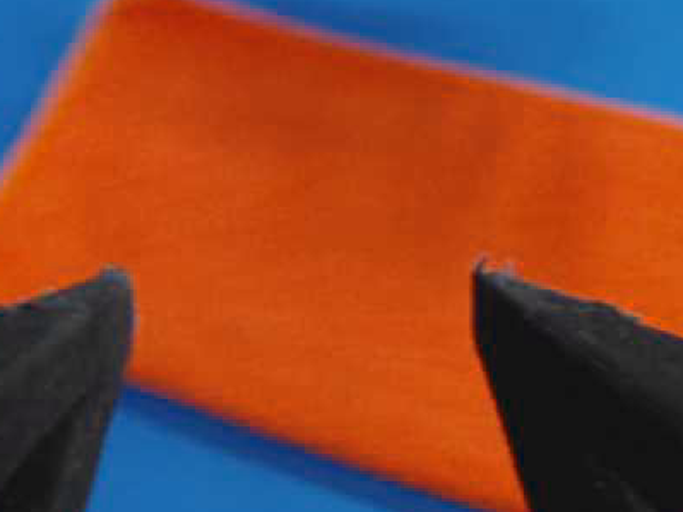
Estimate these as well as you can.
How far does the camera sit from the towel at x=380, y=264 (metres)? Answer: About 0.334 metres.
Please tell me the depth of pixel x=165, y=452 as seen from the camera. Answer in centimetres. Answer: About 30.1 centimetres.
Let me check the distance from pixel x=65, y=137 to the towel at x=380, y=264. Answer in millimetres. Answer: About 112 millimetres.
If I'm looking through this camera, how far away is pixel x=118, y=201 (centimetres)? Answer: About 34.1 centimetres.
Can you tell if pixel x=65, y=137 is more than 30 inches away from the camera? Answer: No.
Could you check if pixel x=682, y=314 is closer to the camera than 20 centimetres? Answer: No.
